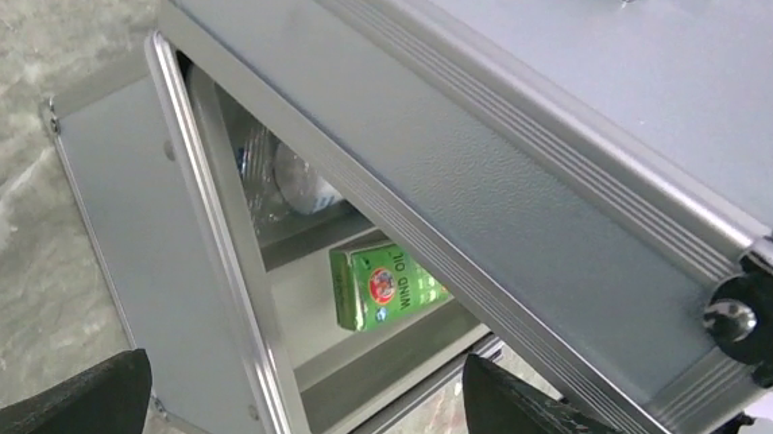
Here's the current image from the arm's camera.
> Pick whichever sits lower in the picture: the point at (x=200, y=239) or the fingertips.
the fingertips
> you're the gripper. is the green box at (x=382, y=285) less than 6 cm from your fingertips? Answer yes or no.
no
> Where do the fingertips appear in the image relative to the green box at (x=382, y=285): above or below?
below
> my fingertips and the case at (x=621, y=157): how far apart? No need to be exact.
approx. 9 cm
